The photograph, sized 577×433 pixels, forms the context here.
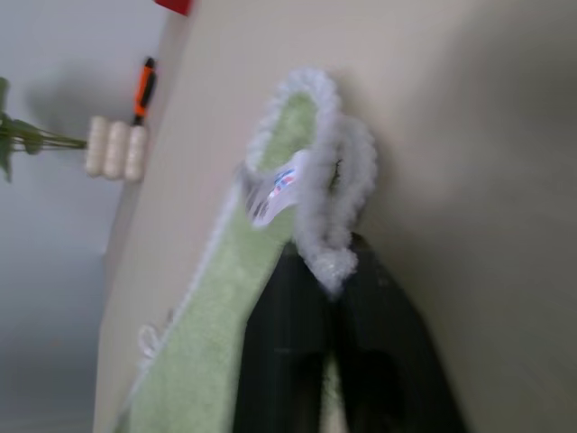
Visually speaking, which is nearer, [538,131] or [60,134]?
[538,131]

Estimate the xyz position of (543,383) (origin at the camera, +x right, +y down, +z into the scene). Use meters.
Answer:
(0.050, 0.033, 0.068)

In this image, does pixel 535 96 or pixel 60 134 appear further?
pixel 60 134

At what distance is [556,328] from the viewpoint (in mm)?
67

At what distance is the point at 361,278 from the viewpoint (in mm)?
66

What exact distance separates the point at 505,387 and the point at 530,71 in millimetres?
68

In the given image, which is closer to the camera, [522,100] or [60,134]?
[522,100]

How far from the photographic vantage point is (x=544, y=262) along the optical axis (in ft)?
0.230

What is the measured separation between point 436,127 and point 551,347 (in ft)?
0.182

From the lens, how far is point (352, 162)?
0.319 ft

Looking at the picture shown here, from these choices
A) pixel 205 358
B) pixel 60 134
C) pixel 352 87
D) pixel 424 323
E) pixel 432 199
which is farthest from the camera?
pixel 60 134

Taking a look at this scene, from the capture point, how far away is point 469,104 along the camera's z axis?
0.286 ft

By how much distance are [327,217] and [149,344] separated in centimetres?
30.2

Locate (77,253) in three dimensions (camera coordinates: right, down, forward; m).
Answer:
(-0.502, 0.089, 0.858)

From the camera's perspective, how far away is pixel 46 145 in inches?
25.49

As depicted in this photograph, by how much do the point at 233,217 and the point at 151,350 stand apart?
0.197 m

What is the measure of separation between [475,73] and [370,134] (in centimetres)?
3.0

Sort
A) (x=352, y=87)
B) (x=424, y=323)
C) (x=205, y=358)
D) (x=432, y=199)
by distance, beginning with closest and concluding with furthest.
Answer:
(x=424, y=323)
(x=432, y=199)
(x=352, y=87)
(x=205, y=358)

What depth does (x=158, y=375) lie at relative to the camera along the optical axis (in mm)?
265

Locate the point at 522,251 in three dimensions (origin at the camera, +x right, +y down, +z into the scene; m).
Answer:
(0.050, 0.007, 0.073)

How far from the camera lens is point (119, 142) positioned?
52.2cm

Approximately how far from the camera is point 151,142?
0.469 meters

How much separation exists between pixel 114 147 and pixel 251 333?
53.3 cm
